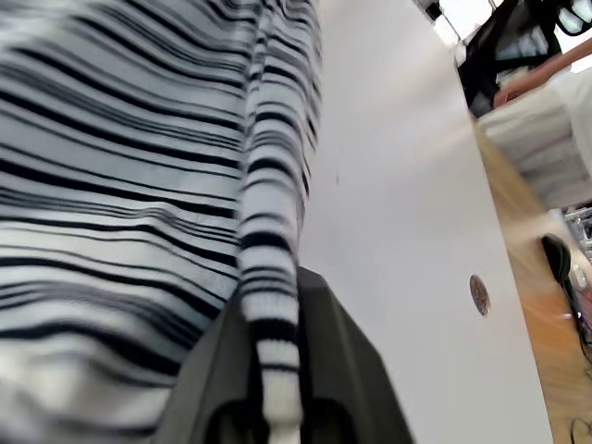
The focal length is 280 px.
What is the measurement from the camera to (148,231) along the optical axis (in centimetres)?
9.4

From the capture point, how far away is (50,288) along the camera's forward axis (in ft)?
0.273

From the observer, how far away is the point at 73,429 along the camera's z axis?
0.251 feet

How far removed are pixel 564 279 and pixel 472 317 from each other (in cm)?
46.7

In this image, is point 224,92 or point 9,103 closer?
point 9,103

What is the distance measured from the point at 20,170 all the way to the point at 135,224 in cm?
4.0

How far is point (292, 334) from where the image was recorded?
6.5 cm

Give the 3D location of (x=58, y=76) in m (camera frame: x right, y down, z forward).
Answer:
(-0.089, -0.063, 0.105)

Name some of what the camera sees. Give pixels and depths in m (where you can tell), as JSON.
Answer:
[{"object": "T-shirt", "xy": [268, 277]}, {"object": "round port", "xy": [479, 294], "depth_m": 0.283}]

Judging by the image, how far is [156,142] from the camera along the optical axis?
0.370 feet

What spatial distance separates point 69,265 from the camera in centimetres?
8.6

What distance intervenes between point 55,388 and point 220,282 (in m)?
0.052

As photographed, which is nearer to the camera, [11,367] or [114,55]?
[11,367]

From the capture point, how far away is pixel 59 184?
0.309 feet

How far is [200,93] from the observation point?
0.128m

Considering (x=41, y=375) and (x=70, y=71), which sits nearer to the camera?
(x=41, y=375)

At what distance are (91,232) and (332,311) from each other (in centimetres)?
8.1

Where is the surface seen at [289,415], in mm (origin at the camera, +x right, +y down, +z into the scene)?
(-1, 37, 61)
